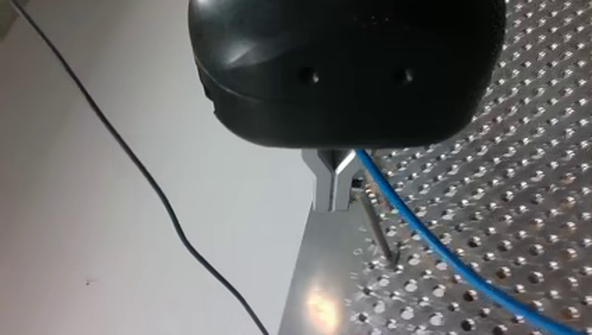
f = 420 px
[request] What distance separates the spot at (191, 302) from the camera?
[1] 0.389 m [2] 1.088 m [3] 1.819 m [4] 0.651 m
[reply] 2
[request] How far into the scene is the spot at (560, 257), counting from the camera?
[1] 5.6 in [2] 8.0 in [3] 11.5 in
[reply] 3
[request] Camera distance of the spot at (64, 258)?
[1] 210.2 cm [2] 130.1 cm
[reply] 2
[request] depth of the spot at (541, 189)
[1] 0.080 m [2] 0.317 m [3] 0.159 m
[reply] 2
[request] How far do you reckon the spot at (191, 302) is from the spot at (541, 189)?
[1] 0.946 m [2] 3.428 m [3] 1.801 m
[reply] 1
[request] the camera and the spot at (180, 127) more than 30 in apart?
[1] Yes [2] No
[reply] 1
